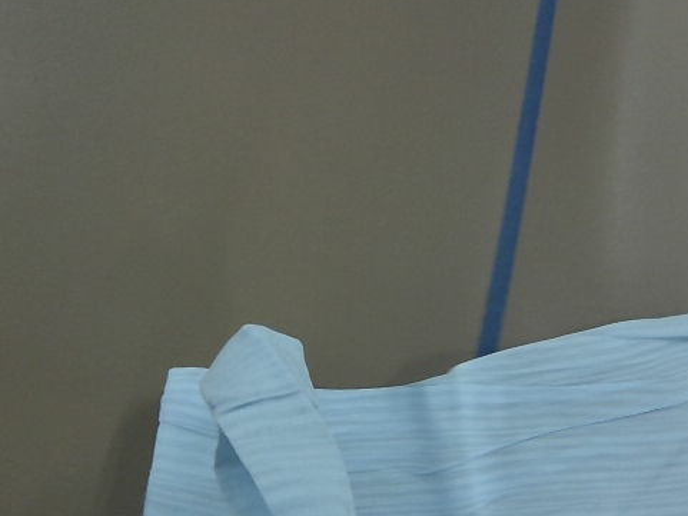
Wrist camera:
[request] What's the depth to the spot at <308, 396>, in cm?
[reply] 20.8 cm.
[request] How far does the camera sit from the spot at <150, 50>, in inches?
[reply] 14.1 in.
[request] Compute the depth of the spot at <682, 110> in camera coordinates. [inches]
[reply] 15.0 in.
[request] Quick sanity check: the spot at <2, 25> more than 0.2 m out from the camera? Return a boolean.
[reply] True
